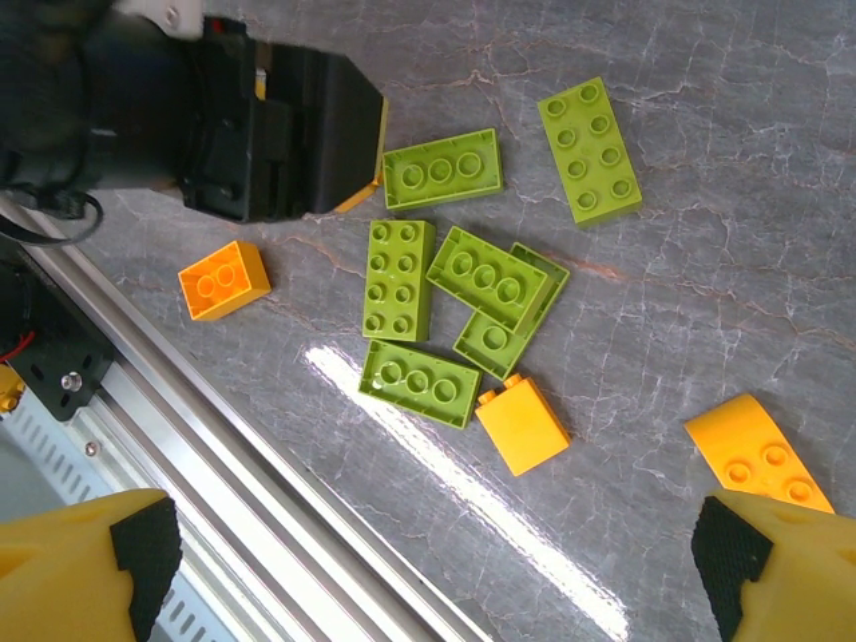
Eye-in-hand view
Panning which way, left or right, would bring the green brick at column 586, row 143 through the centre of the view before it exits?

right

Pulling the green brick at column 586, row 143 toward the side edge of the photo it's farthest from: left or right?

left

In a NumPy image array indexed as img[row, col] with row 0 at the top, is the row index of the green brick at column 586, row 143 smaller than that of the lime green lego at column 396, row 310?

yes

